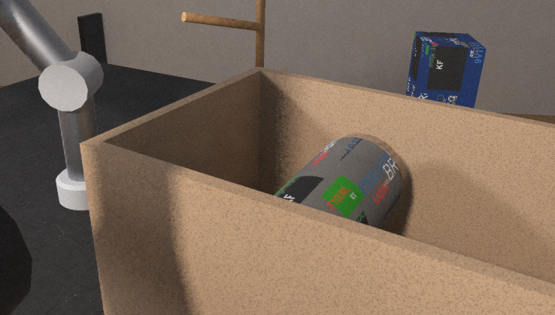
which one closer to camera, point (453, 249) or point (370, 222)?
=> point (370, 222)
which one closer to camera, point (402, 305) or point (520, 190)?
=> point (402, 305)
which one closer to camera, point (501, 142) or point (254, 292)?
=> point (254, 292)
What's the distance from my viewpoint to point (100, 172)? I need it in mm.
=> 394
